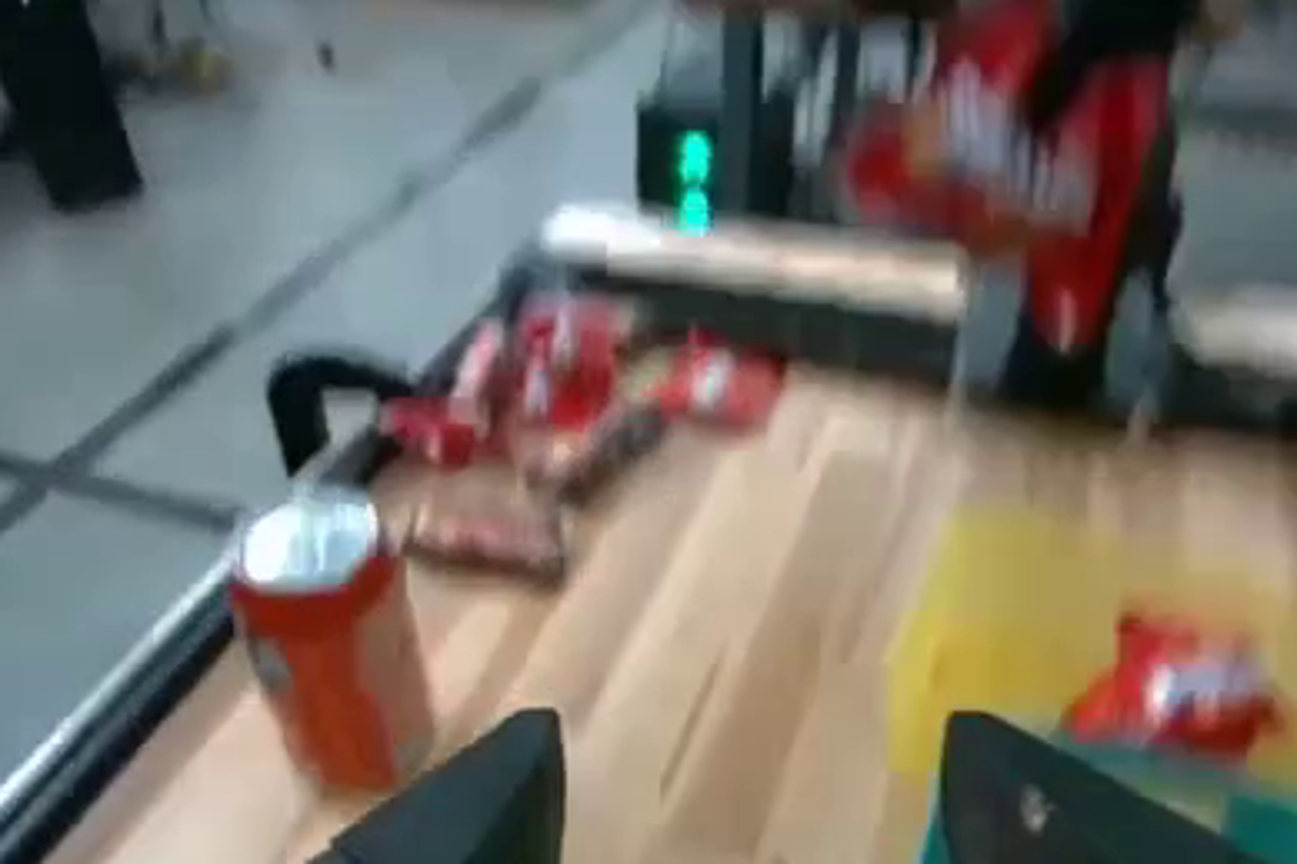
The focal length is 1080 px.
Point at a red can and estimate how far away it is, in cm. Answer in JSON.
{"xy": [321, 608], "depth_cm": 38.8}
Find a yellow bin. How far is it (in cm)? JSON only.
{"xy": [1035, 585], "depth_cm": 50.2}
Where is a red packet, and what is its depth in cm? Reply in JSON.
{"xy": [1181, 698], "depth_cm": 44.6}
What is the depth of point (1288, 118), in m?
3.146
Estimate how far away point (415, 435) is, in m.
0.626
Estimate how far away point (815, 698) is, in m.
0.504
